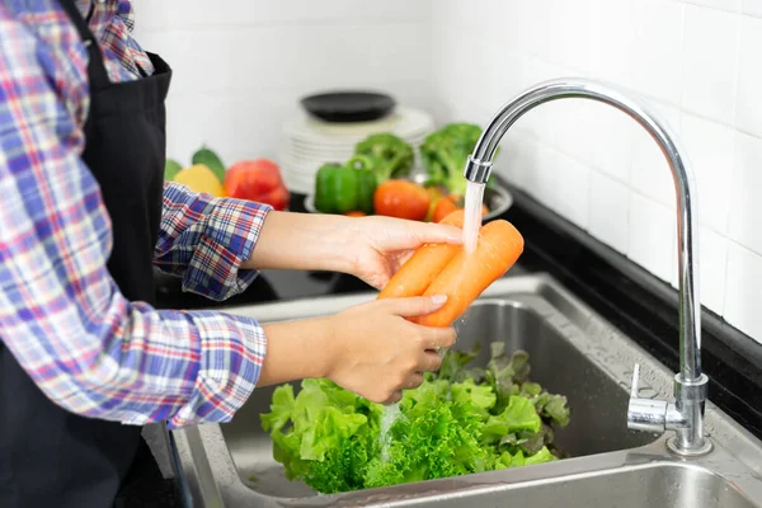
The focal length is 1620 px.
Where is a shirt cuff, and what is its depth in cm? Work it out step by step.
Position in the image: (224, 368)
Endpoints: (203, 421), (243, 318)
Size in pixels = sqrt((243 - 203)^2 + (421 - 318)^2) = 110 px
Real size ≈ 10.0 cm
Distance from the camera = focal length * real size / size in pixels = 1620 * 10.0 / 110 = 147.3 cm
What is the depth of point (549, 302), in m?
2.10
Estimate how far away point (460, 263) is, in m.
1.72
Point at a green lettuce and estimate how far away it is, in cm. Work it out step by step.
Position in the image: (422, 427)
Endpoints: (274, 445), (567, 407)
Size in pixels = sqrt((567 - 274)^2 + (445 - 407)^2) = 295 px
Real size ≈ 33.2 cm
Distance from the camera = focal length * real size / size in pixels = 1620 * 33.2 / 295 = 182.3 cm
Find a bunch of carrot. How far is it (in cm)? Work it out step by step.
Position in the image: (456, 269)
Endpoints: (379, 297), (520, 234)
Size in pixels = sqrt((520 - 379)^2 + (297 - 234)^2) = 154 px
Real size ≈ 16.4 cm
Distance from the camera = focal length * real size / size in pixels = 1620 * 16.4 / 154 = 172.5 cm
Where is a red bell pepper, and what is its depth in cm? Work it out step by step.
Position in the image: (257, 183)
Endpoints: (225, 173), (288, 194)
Size in pixels = sqrt((288 - 225)^2 + (194 - 173)^2) = 66 px
Real size ≈ 9.9 cm
Distance from the camera = focal length * real size / size in pixels = 1620 * 9.9 / 66 = 243.0 cm
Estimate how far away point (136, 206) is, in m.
1.55
